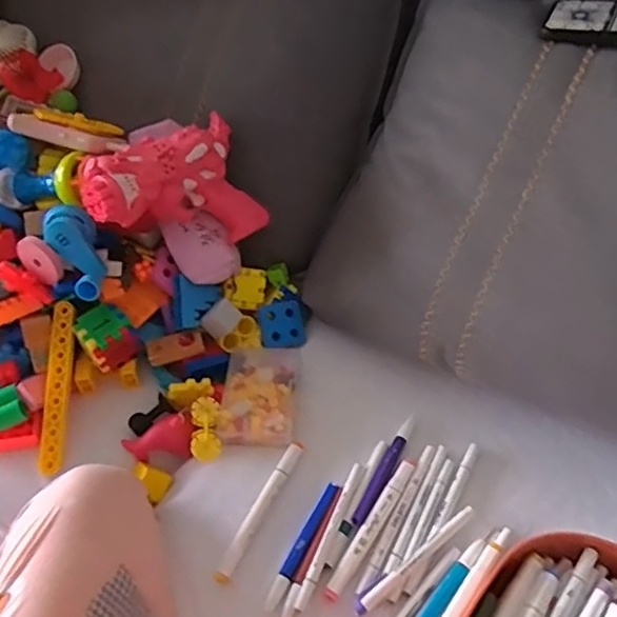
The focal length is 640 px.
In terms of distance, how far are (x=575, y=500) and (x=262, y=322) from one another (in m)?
0.366

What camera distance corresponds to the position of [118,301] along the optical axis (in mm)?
696

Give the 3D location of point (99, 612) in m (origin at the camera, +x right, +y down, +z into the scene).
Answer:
(-0.164, 0.238, 0.502)

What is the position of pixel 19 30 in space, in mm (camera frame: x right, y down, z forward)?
(-356, -343, 787)

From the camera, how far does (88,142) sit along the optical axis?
0.670 m

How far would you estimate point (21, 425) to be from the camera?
2.150ft

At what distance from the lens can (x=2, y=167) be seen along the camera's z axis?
70.7cm

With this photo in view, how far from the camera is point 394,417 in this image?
2.181ft

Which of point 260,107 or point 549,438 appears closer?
point 549,438

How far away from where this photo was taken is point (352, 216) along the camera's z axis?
725 mm

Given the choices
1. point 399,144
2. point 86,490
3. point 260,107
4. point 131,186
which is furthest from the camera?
point 260,107

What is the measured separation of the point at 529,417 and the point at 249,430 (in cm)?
29.0

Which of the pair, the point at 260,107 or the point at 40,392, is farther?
the point at 260,107

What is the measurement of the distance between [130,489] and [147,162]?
12.61 inches

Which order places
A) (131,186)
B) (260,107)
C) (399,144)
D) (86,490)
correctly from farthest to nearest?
(260,107), (399,144), (131,186), (86,490)

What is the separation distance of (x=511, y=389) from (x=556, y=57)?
1.070 feet

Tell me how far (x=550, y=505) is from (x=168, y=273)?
45.7cm

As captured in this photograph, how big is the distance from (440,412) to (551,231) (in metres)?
0.215

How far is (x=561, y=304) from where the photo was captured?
0.580 m

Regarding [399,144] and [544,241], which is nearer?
[544,241]

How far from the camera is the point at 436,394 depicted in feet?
2.239

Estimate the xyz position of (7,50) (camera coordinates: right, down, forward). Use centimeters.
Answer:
(-37.1, -31.9, 79.0)

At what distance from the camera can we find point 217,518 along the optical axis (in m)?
0.613
